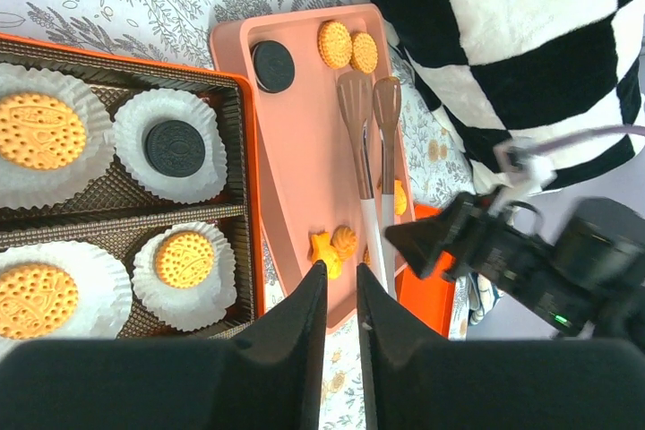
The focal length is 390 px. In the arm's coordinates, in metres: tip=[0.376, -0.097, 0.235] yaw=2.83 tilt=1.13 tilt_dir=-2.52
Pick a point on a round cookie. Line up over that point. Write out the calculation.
Round cookie: pixel (34, 129)
Where the gripper would land: (118, 233)
Offset right in the image ≈ -0.050 m
Offset up in the image ≈ 0.069 m
Image right, in the arm's axes = (cos(yaw), sin(yaw)) = (cos(2.83), sin(2.83)) = (-0.952, 0.307)
Image up, in the arm's axes = (-sin(yaw), cos(yaw)) = (-0.307, -0.952)
Move = offset right × image right + offset up × image up = -0.050 × (-0.952, 0.307) + 0.069 × (-0.307, -0.952) = (0.026, -0.081) m
Target = tip + move = (0.376, -0.097) + (0.026, -0.081) = (0.402, -0.178) m
Distance to move = √(0.026² + (-0.081)²) = 0.085 m
Already lined up (within 0.02 m)? 0.085 ≥ 0.02, so no
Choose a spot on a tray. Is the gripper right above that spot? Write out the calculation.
Tray: pixel (308, 178)
Where the gripper would land: (118, 233)
Offset right in the image ≈ 0.189 m
Offset up in the image ≈ 0.047 m
Image right, in the arm's axes = (cos(yaw), sin(yaw)) = (cos(2.83), sin(2.83)) = (-0.952, 0.307)
Image up, in the arm's axes = (-sin(yaw), cos(yaw)) = (-0.307, -0.952)
Move = offset right × image right + offset up × image up = 0.189 × (-0.952, 0.307) + 0.047 × (-0.307, -0.952) = (-0.194, 0.013) m
Target = tip + move = (0.376, -0.097) + (-0.194, 0.013) = (0.182, -0.084) m
Distance to move = √((-0.194)² + 0.013²) = 0.194 m
Lined up (within 0.02 m)? 0.194 ≥ 0.02, so no
